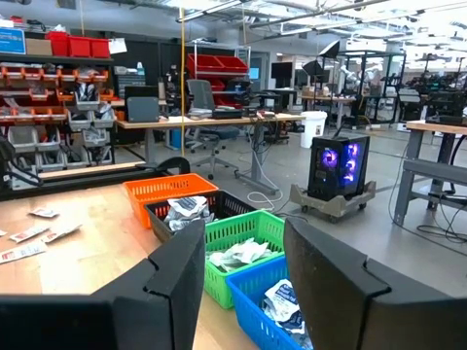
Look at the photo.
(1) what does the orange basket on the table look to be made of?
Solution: it looks like it's made of plastic.
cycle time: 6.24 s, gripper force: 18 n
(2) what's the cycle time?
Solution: the cycle time is 6.24 s.
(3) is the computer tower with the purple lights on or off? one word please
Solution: on
(4) What is the remaining forward travel for the fingers to reach the bins at x=240, y=233? (in cm)
Solution: 31.1 cm
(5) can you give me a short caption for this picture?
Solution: a gripper hovers over a row of colorful baskets on a table in a busy workshop.
